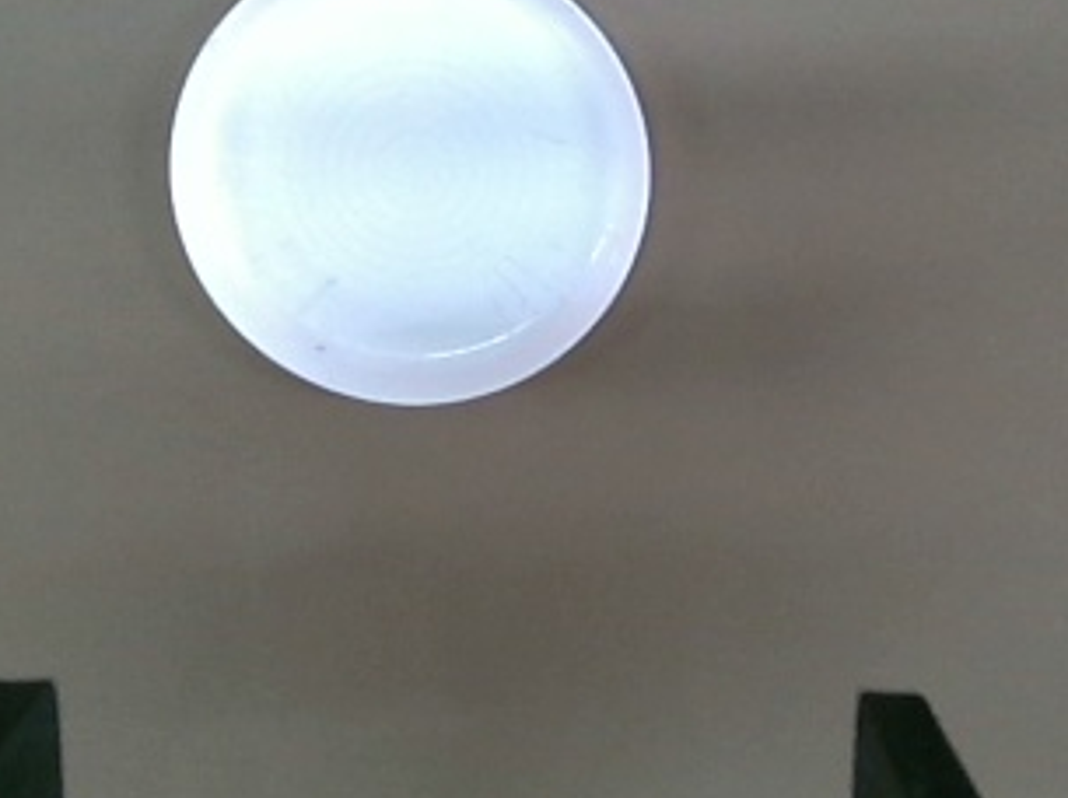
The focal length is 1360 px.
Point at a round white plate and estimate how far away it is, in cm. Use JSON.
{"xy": [404, 145], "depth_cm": 53.4}
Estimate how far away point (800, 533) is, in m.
0.580
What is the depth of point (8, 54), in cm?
52.8
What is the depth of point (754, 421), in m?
0.569
